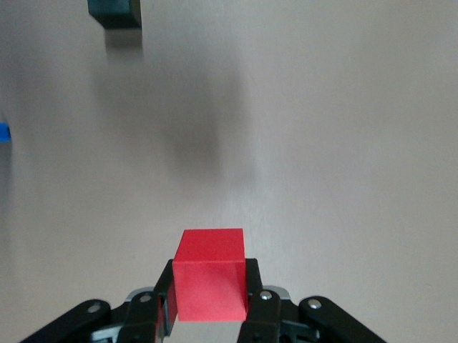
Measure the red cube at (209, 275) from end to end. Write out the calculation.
Real size ≈ 4.5 cm
Endpoints: (208, 229), (210, 320)
Apparent size = √((210 − 208)² + (320 − 229)²) = 91 px
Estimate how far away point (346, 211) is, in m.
0.287
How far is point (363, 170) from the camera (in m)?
0.282
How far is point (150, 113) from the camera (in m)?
0.269
